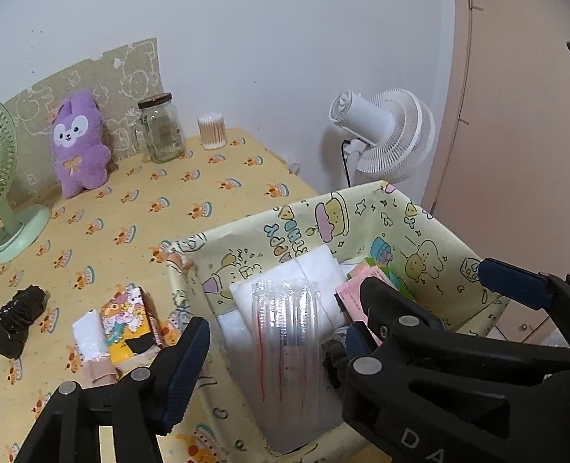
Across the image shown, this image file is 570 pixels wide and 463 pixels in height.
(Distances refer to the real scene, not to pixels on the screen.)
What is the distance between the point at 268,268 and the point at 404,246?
0.396ft

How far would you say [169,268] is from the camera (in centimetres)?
15.2

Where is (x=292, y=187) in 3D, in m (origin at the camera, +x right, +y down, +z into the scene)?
(0.012, -0.069, 0.412)

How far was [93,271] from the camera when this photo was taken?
283mm

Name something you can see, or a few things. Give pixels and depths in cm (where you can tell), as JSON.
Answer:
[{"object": "purple plush", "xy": [78, 141], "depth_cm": 40.1}, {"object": "cotton-swab tub", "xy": [212, 128], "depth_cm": 52.2}, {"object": "glass jar", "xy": [162, 128]}, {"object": "cartoon-print storage box", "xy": [360, 207], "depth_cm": 22.9}, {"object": "white floor fan", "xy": [386, 133], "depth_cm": 63.7}, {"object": "clear plastic pack", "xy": [286, 328]}]

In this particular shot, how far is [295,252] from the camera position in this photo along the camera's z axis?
0.727 ft

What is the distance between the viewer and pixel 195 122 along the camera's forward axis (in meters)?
0.607

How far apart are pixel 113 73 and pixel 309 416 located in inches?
27.37

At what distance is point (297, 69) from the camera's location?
63.7 cm

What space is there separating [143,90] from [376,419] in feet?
2.231

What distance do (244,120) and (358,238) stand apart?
1.785ft

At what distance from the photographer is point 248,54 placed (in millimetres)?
559

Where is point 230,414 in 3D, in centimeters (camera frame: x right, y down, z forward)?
(-2.3, 7.8, 9.3)

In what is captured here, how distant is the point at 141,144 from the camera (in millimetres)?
568

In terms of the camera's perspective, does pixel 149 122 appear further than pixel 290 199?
Yes

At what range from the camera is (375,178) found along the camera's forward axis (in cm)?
69.6

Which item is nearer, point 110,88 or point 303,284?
point 303,284
